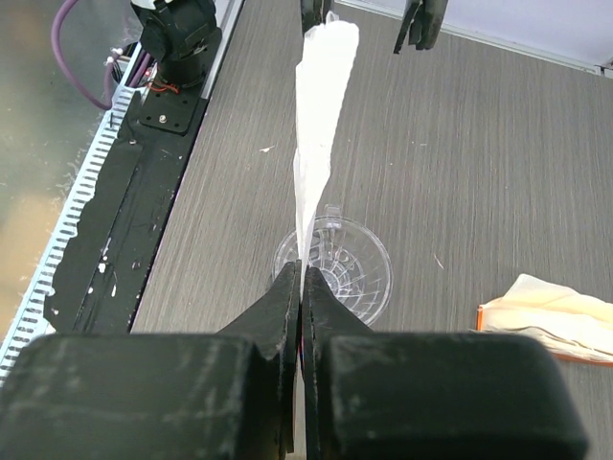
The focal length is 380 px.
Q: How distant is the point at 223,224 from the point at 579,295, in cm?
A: 43.1 cm.
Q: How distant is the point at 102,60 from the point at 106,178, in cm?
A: 19.6 cm.
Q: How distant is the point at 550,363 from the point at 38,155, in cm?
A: 60.8 cm.
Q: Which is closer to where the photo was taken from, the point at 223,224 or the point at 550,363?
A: The point at 550,363.
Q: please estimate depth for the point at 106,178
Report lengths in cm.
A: 49.6 cm.
